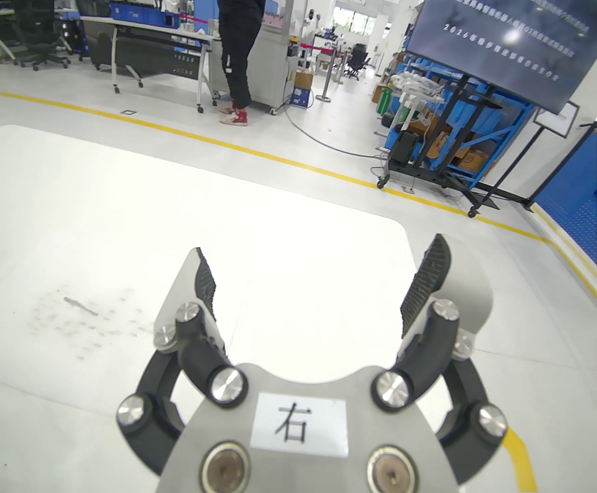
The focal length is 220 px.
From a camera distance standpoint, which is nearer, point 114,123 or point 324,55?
point 114,123

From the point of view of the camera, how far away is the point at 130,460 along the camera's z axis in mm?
169

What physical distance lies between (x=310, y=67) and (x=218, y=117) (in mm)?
2294

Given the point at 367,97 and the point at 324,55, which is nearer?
the point at 324,55

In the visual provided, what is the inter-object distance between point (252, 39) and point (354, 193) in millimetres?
1769

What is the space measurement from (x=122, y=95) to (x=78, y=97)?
1.490 feet

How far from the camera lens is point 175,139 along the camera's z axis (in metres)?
1.957

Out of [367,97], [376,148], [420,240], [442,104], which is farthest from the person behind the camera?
[367,97]

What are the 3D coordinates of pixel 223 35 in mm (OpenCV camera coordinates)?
(-773, -1838, 1940)

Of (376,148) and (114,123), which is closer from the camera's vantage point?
(114,123)

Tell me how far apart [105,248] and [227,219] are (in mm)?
186

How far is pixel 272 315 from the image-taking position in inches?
11.61

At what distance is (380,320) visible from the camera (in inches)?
12.92

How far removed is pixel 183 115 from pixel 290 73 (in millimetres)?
1713

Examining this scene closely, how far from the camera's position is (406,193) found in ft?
7.094

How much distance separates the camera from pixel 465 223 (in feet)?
6.412

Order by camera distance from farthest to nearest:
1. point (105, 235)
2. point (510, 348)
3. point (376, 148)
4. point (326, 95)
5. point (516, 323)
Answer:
point (326, 95)
point (376, 148)
point (516, 323)
point (510, 348)
point (105, 235)

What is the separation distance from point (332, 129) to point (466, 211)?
1.983 m

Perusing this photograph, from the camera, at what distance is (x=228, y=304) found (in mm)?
291

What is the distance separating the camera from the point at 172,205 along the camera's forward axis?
391 mm

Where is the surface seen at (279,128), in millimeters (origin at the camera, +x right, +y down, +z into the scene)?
(-328, -1305, 2712)

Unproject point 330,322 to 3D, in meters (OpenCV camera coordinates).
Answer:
(0.035, 0.122, 0.308)

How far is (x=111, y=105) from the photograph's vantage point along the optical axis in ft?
7.041
